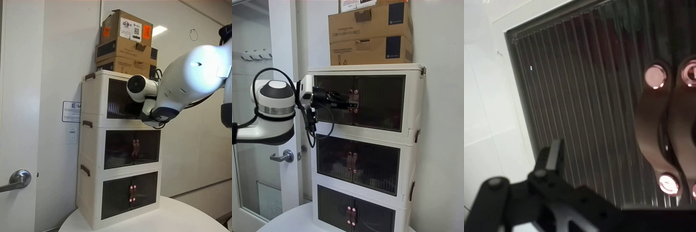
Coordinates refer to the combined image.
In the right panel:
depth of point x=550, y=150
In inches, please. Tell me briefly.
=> 5.6 in or so.
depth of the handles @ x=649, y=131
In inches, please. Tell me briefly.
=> 6.9 in or so.
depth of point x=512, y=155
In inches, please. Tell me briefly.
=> 45.2 in or so.
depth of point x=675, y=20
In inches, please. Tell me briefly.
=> 6.2 in or so.
